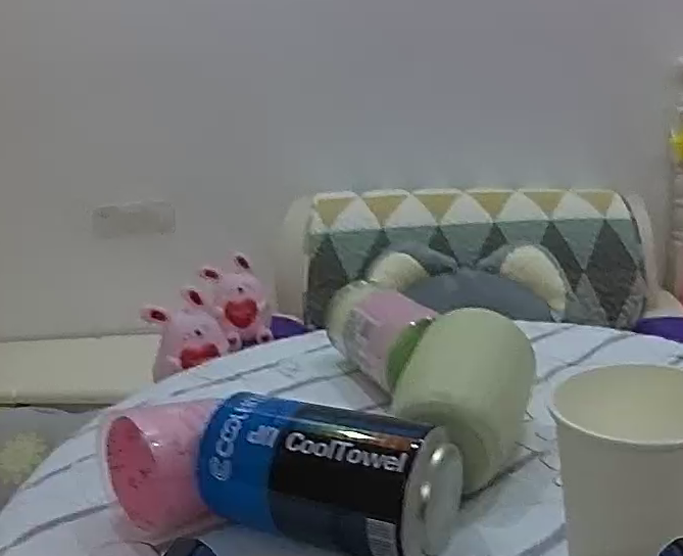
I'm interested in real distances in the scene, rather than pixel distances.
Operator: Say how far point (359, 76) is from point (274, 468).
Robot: 1.19 metres
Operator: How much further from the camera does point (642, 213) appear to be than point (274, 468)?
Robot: 0.91 metres
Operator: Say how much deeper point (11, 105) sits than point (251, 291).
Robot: 0.45 metres
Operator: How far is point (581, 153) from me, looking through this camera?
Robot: 1.26 metres
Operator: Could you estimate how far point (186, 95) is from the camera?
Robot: 1.42 metres
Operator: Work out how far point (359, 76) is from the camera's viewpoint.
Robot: 1.33 metres
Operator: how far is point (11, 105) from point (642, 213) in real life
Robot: 1.59 metres
